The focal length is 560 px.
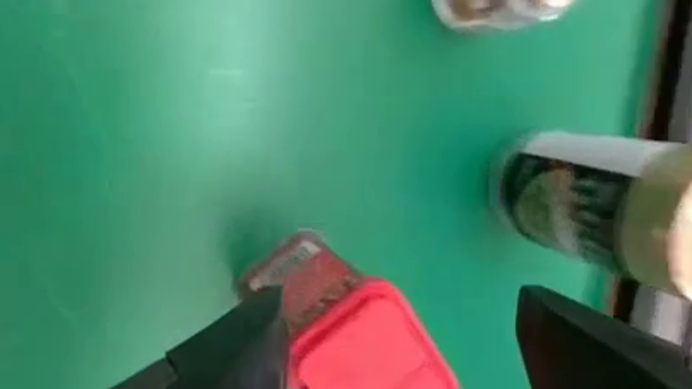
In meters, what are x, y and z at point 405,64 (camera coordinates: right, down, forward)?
(0.028, -0.061, 0.261)

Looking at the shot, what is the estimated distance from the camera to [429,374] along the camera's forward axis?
0.197 metres

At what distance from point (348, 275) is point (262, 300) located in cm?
9.9

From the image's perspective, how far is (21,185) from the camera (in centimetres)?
21.4

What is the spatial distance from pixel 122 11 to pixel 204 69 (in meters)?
0.036

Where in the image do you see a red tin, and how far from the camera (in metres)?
(357, 352), 0.185 metres

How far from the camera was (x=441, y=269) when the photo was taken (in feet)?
0.954

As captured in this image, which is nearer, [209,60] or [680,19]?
[209,60]

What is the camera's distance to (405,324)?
0.622ft

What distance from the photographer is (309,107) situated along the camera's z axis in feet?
0.815

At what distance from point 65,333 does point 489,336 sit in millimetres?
216

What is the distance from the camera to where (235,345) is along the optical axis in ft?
0.254

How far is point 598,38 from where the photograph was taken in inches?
11.75

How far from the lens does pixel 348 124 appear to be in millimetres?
257

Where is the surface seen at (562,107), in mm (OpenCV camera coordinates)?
(118, -47, 299)

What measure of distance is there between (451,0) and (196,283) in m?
0.169

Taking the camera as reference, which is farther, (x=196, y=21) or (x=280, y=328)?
(x=196, y=21)

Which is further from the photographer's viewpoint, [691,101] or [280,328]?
[691,101]
